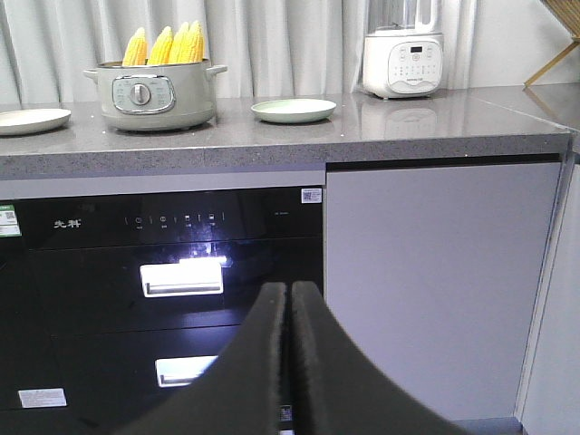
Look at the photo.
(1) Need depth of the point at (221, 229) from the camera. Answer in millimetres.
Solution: 913 mm
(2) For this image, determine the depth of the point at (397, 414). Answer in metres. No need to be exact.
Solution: 0.06 m
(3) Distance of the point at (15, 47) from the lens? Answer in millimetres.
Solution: 1357 mm
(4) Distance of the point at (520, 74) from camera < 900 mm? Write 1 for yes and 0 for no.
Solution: 0
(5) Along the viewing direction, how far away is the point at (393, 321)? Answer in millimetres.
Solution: 1008 mm
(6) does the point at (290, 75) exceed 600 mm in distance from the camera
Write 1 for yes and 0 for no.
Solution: 1
